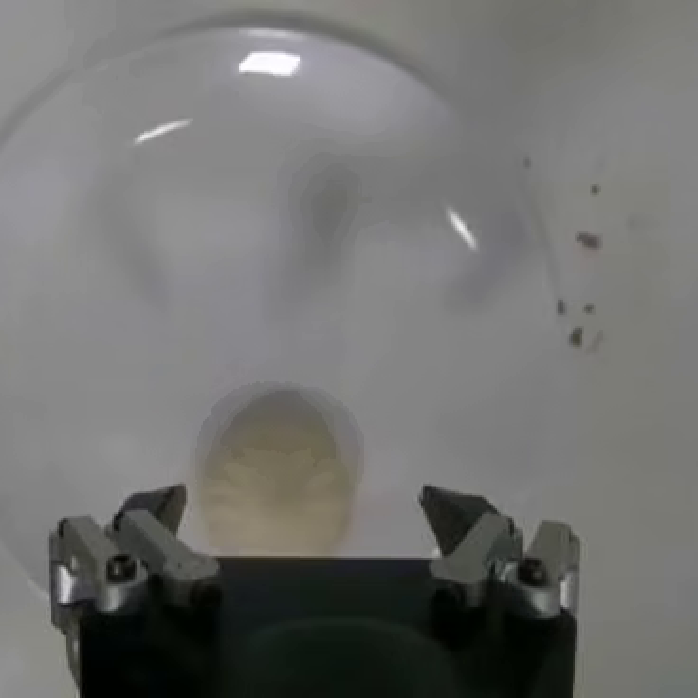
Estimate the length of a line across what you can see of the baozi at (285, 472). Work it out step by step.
Physical size ≈ 8.4 cm
Edge pixels: (200, 472), (355, 472)
Apparent size = 355 − 200 = 155 px
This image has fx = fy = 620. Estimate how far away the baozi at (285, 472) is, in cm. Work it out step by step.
Depth = focal length × physical size ÷ apparent size = 620 × 8.4 ÷ 155 = 33.6 cm
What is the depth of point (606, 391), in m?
0.358
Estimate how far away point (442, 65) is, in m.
0.339
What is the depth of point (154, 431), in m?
0.325
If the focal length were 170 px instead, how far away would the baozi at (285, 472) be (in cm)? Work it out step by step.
Depth = focal length × physical size ÷ apparent size = 170 × 8.4 ÷ 155 = 9.2 cm
